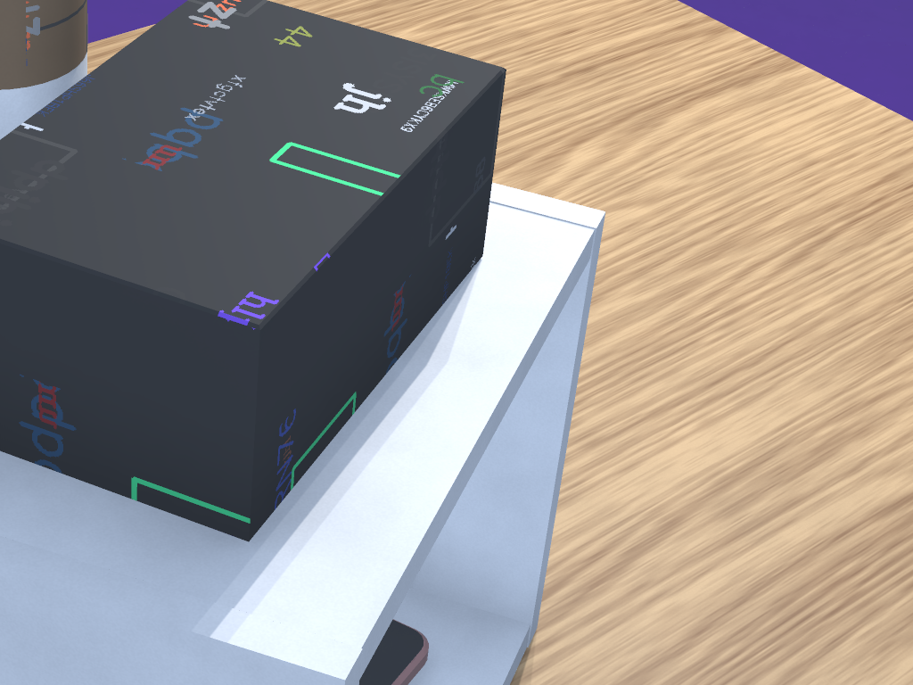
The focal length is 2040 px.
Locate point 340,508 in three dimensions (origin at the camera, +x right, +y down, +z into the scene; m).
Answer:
(-0.031, 0.044, 0.537)

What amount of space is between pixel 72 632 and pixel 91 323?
7.7 cm

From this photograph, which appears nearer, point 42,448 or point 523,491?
point 42,448

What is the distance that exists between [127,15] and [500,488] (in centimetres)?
260.3

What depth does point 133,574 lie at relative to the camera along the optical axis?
50.8 centimetres

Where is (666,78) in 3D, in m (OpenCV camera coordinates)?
(0.121, -0.151, 1.170)

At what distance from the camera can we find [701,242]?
1.027 m

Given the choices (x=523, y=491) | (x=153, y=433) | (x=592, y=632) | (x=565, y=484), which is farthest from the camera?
(x=565, y=484)

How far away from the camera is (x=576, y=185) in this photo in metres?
1.060

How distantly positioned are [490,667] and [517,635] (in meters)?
0.021

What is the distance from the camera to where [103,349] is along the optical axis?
0.507m

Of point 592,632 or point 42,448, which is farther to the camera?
point 592,632

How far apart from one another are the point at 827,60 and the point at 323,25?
282.1 cm

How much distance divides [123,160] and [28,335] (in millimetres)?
56

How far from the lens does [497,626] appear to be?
2.503 feet

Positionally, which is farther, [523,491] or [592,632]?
[592,632]

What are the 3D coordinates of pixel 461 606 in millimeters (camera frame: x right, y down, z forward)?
(2, 100, 770)

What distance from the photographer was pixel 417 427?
0.569m

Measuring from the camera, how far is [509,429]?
2.363ft

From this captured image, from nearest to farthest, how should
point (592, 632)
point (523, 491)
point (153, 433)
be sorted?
point (153, 433) → point (523, 491) → point (592, 632)

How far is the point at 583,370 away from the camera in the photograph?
0.925m

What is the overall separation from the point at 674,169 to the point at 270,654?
63.9 cm

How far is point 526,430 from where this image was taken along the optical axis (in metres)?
0.718
